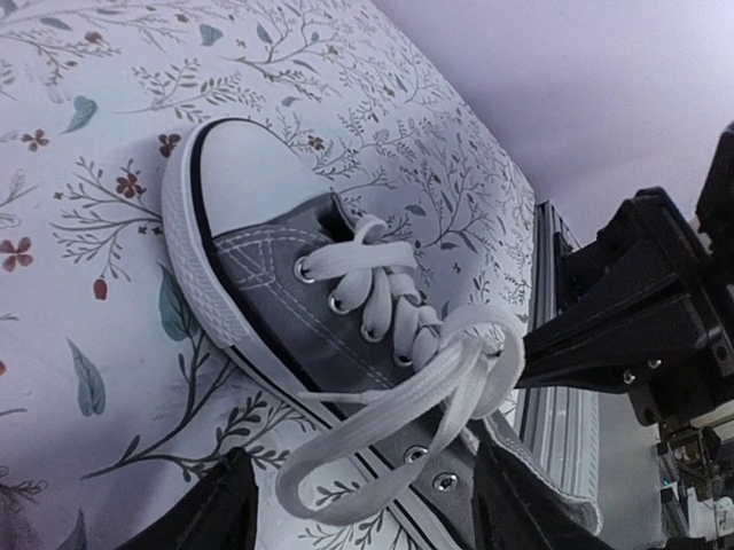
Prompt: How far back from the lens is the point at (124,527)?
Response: 0.088 m.

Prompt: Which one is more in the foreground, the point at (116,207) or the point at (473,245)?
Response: The point at (116,207).

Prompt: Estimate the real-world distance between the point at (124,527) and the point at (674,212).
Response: 0.241 m.

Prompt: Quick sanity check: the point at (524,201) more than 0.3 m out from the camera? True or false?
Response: True.

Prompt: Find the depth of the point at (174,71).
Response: 0.191 m.

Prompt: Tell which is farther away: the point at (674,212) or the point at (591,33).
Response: The point at (591,33).

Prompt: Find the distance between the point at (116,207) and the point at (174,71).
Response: 0.106 m.

